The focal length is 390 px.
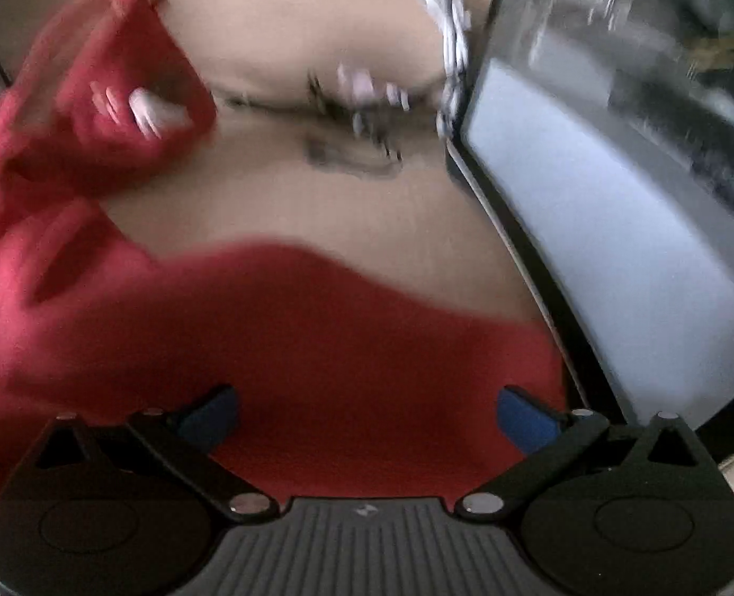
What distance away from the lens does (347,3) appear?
0.326m

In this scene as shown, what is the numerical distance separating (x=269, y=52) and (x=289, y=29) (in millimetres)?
35

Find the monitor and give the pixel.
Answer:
[599, 233]

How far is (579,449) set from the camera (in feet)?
0.228

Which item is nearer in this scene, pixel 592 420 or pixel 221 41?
pixel 592 420

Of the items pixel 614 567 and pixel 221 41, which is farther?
pixel 221 41

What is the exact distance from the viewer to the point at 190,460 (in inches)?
2.68

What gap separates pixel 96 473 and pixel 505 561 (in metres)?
0.069

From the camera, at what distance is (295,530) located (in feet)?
0.166

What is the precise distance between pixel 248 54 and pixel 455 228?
0.978ft

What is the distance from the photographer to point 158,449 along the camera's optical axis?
0.069 m

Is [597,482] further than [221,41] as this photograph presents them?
No

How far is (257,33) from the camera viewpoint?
1.135ft

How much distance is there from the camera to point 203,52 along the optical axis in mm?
356

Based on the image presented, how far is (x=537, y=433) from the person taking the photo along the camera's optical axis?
9.8 centimetres

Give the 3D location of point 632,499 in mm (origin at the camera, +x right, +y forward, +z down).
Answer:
(44, 49, 34)

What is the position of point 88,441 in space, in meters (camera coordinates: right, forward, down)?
(-0.059, 0.065, 0.030)

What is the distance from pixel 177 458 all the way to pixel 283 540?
0.105 feet
